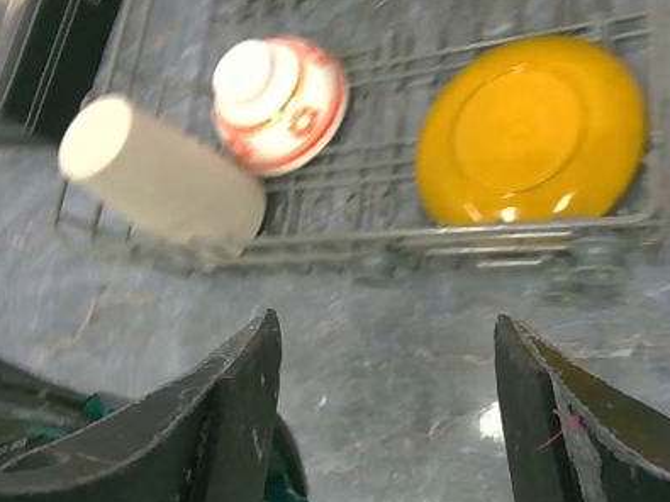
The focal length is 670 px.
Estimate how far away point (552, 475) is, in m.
0.095
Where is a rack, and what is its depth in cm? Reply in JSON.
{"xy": [407, 9], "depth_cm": 52.2}
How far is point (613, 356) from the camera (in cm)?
37.5
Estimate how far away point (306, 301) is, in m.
0.487
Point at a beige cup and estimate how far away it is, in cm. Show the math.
Pixel: (148, 170)
Edges: (136, 224), (189, 135)
Apparent size = sqrt((189 - 136)**2 + (224 - 135)**2) = 104 px
True size ~ 7.0 cm
Distance from the camera = focal length * true size / apparent size = 670 * 7.0 / 104 = 45.1 cm
